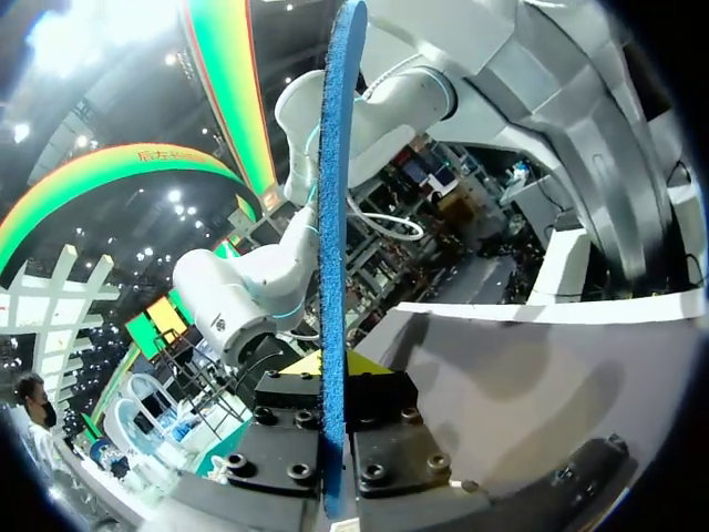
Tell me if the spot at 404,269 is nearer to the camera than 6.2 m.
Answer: Yep
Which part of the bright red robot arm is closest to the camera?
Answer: The robot arm in view isn't red; it is white.
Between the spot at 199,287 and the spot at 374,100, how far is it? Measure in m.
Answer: 0.36 m
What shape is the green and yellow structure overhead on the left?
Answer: It looks like a curved arch.
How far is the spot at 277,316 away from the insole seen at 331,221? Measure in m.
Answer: 0.35 m
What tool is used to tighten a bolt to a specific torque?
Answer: A torque wrench
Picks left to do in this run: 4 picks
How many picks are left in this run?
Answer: There are 4 picks left in this run.
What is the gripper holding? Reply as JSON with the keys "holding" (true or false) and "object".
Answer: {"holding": true, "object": "thin, flat blue piece with a rough edge"}
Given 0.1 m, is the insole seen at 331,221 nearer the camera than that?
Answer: Yep
